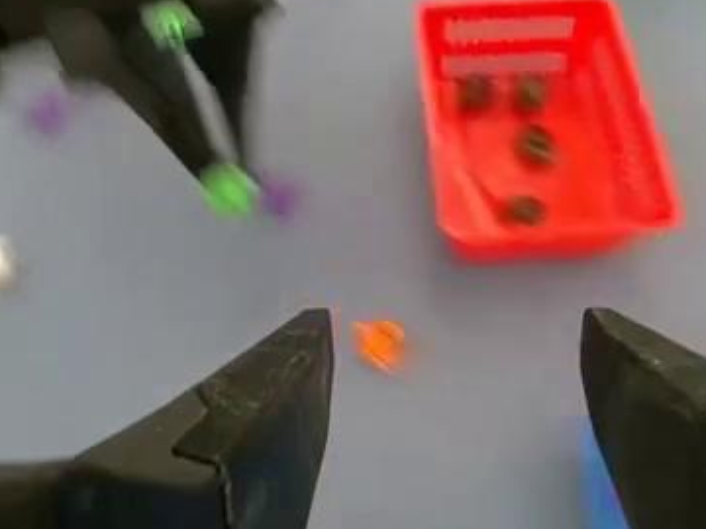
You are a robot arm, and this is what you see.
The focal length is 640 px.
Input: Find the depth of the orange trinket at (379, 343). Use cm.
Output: About 32.4 centimeters.
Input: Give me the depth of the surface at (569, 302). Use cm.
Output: About 33.4 centimeters.
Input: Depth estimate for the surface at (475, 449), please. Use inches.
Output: About 12.0 inches.
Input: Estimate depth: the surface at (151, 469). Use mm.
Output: About 59 millimeters.
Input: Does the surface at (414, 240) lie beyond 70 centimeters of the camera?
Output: Nope.
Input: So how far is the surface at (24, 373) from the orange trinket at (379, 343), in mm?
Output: About 179 millimeters.
